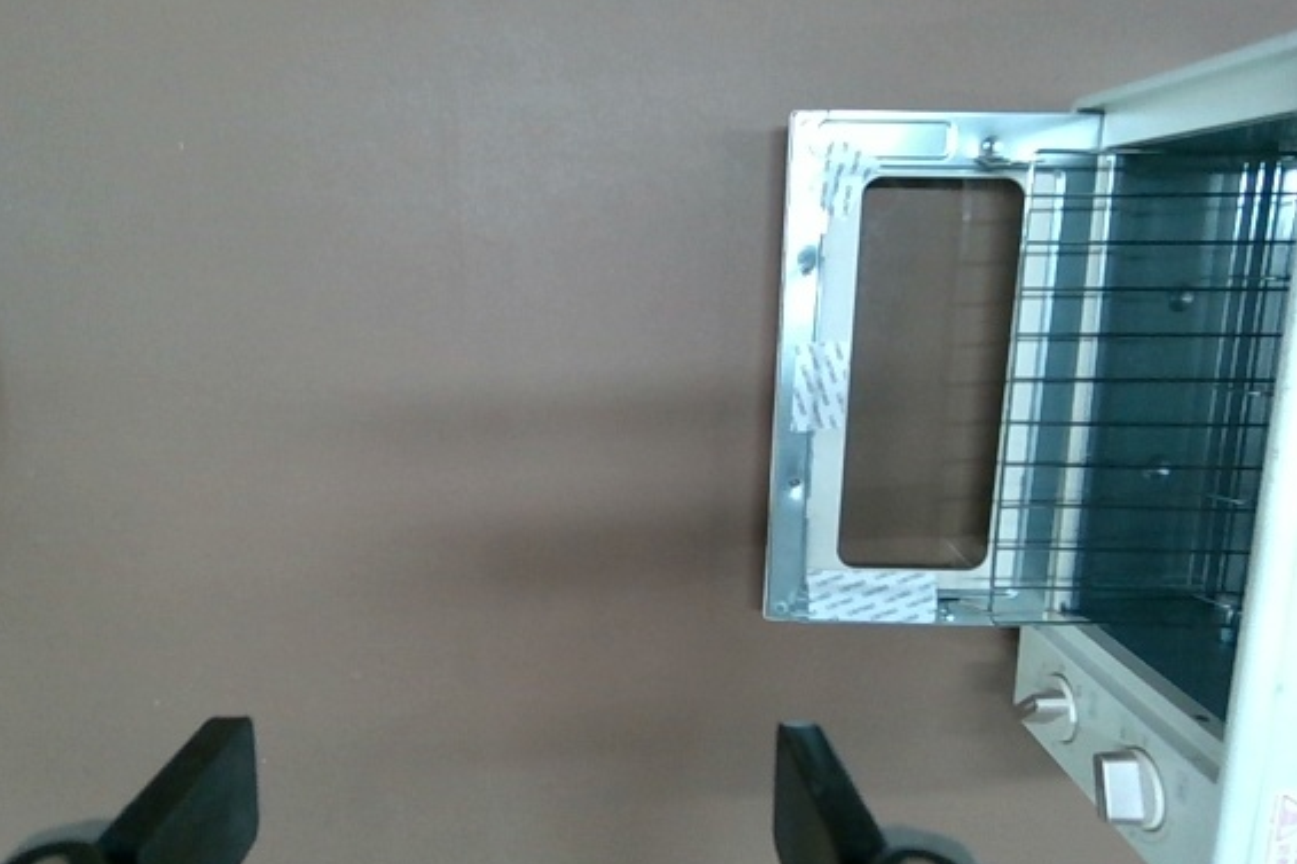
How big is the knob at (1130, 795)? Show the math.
Actual span ≈ 3.3 cm
Edges: (1127, 750), (1133, 826)
Span in pixels = √((1133 − 1127)² + (826 − 750)²) = 76 px
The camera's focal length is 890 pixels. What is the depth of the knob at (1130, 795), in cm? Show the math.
Distance = focal length × actual span ÷ span in pixels = 890 × 3.3 ÷ 76 = 38.6 cm
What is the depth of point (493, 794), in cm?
58.5
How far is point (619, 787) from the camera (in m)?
0.584
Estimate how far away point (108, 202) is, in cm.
51.2
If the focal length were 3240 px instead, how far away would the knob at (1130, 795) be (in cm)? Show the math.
Distance = focal length × actual span ÷ span in pixels = 3240 × 3.3 ÷ 76 = 140.7 cm
